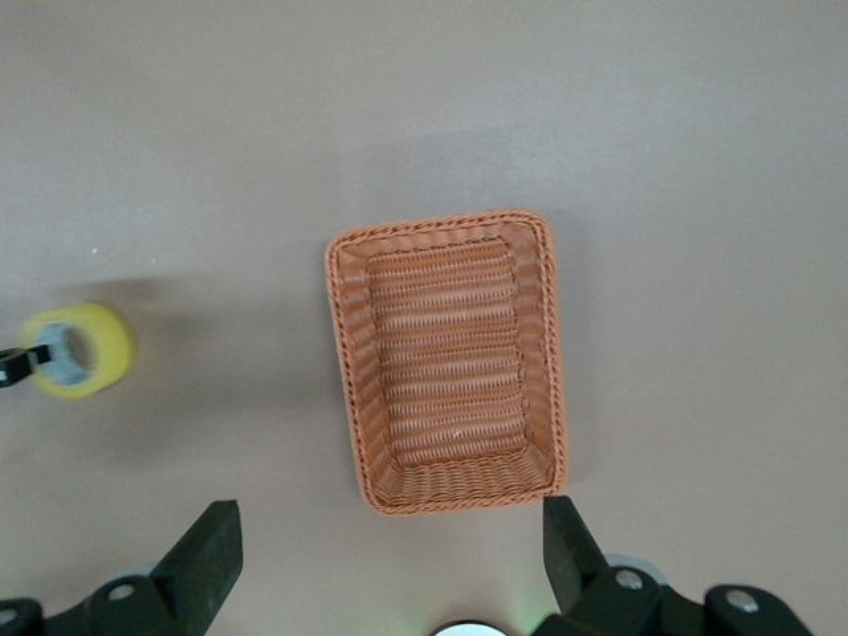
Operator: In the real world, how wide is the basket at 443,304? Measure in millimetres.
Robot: about 239 millimeters
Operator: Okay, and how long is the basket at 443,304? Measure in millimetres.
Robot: about 340 millimeters
